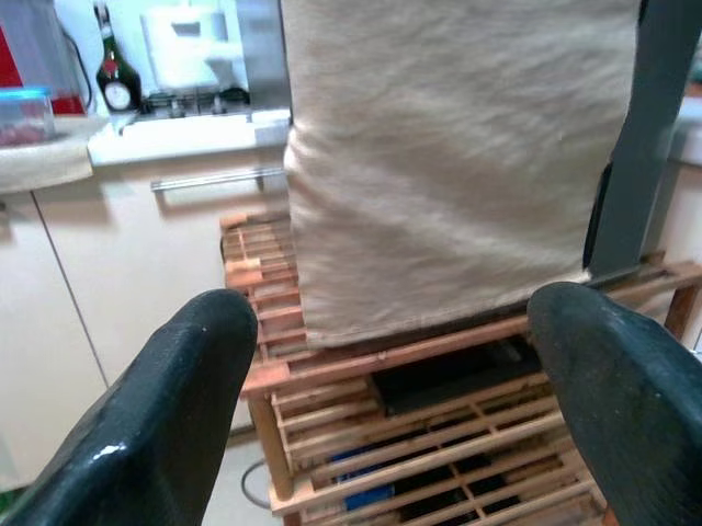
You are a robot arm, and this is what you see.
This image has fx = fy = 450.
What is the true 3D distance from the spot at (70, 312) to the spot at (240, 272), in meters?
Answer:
Around 0.409m.
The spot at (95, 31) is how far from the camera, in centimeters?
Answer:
Around 98.8cm.
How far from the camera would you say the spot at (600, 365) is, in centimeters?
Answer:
Around 7.7cm.
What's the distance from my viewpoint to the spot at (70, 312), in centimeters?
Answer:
Around 84.3cm.
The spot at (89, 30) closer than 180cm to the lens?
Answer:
Yes.
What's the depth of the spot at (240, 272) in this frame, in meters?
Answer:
Around 0.675m.
